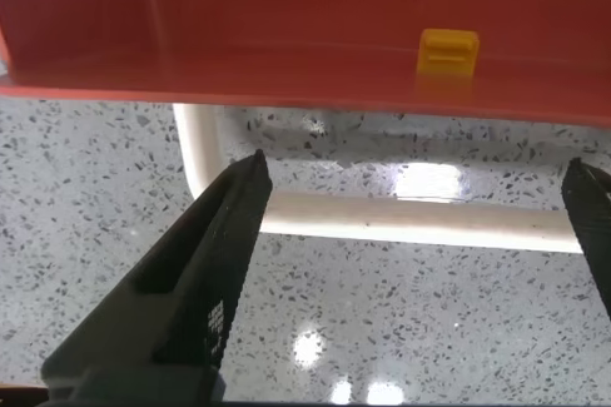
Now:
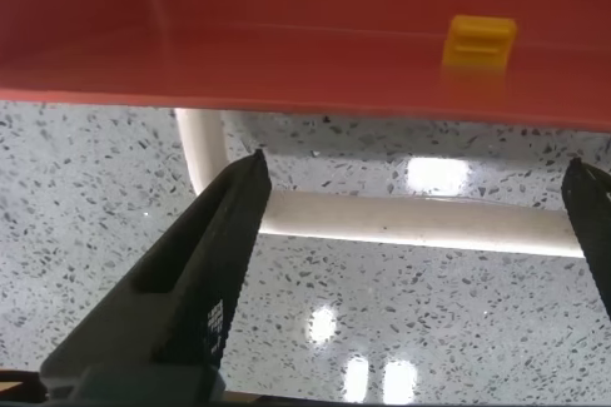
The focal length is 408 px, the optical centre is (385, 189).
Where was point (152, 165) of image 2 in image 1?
[146, 185]
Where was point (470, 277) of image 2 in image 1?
[440, 291]
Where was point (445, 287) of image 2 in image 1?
[417, 300]
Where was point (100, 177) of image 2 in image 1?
[98, 195]
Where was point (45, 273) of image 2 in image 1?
[38, 287]
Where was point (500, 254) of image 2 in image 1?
[467, 270]
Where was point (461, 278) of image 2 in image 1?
[432, 292]
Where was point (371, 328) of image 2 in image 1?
[349, 340]
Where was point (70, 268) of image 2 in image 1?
[63, 282]
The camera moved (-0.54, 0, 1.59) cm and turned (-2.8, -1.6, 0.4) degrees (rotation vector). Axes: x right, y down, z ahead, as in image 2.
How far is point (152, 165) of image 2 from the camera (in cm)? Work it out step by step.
Match in image 1: (146, 185)
Lens distortion: small
With the camera's turn undone = (146, 185) rotated by (2.8, 1.6, -0.4) degrees = (161, 167)
Parallax in x = 161 - 152 = 9 px, too small to triangulate
Estimated depth: about 15.9 cm
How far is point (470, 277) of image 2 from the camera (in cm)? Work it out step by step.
Match in image 1: (440, 291)
Lens distortion: small
With the camera's turn undone = (440, 291) rotated by (2.8, 1.6, -0.4) degrees = (452, 270)
Parallax in x = 452 - 470 = -18 px
Pixels from centre = 452 - 385 = 67 px
Depth = (focal length * move right - pixels from centre * move ahead) / parallax = (408 * (-0.54) - 67 * 1.59) / (-18) = (-220.32 - 106.53) / (-18) = -326.85 / (-18) = 18.2 cm
